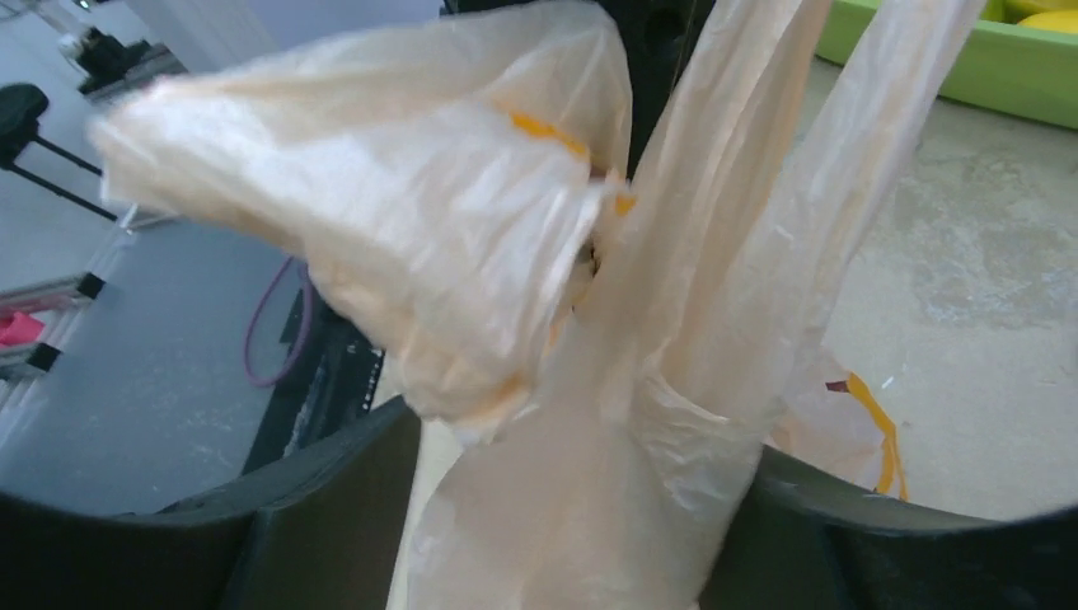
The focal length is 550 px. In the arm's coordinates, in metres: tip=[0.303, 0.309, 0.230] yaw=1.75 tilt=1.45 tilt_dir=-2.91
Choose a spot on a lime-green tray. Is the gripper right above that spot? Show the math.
Lime-green tray: pixel (1012, 76)
Where the gripper would land: (676, 566)
Error right in the image ≈ 0.261 m
Error up in the image ≈ 0.265 m
Image right, in the arm's axes = (cos(yaw), sin(yaw)) = (cos(1.75), sin(1.75)) = (-0.178, 0.984)
Image up, in the arm's axes = (-sin(yaw), cos(yaw)) = (-0.984, -0.178)
Move = error right * image right + error up * image up = 0.261 * (-0.178, 0.984) + 0.265 * (-0.984, -0.178) = (-0.307, 0.210) m
New position = tip + move = (0.303, 0.309) + (-0.307, 0.210) = (-0.004, 0.519) m
Length of the move = sqrt((-0.307)^2 + 0.210^2) = 0.372 m
Lined up (within 0.02 m)? 0.372 >= 0.02, so no
